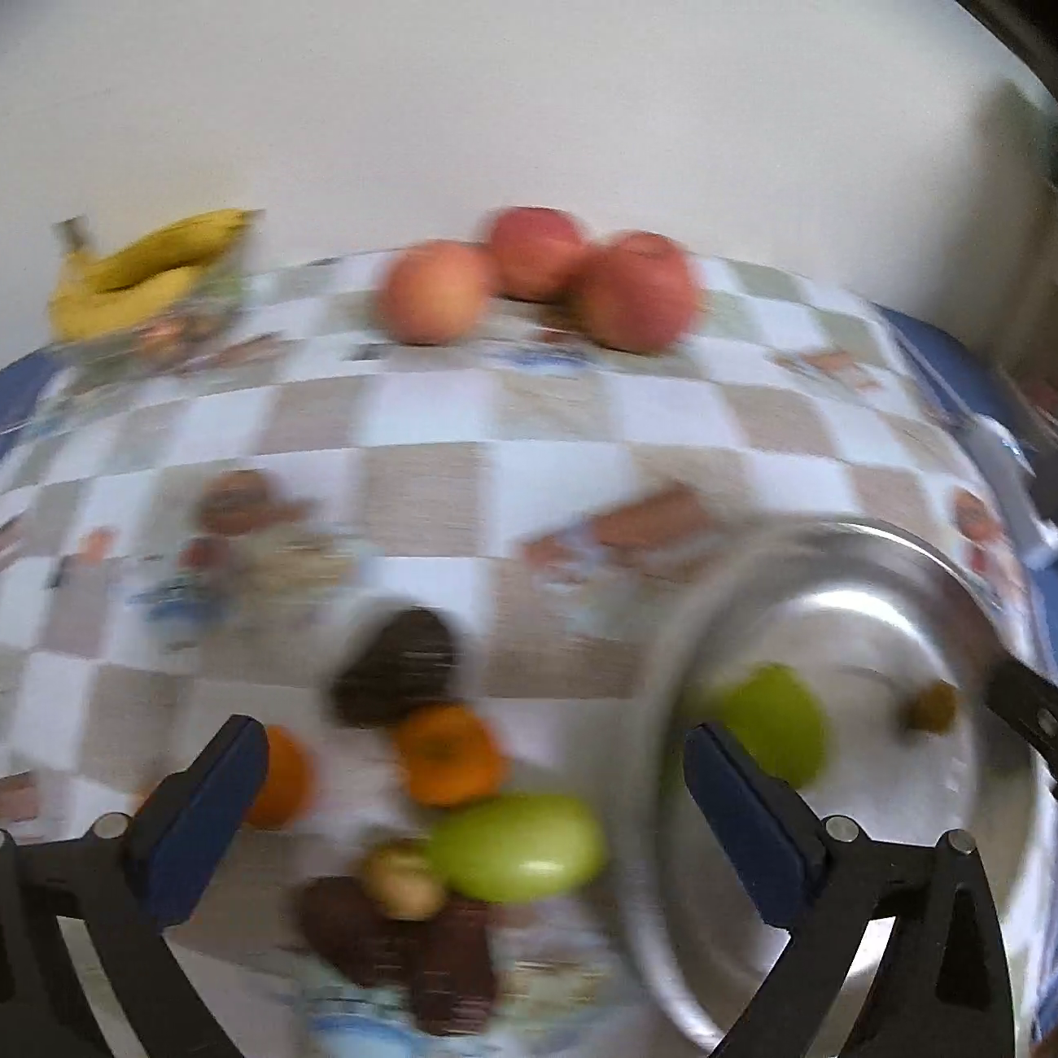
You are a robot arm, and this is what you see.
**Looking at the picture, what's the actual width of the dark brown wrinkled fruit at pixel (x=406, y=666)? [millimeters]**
28

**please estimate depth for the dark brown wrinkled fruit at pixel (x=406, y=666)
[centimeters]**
16.8

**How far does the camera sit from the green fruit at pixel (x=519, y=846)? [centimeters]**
13.0

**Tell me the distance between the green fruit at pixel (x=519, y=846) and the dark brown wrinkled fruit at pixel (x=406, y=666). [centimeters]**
7.1

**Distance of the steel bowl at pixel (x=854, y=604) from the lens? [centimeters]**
18.5

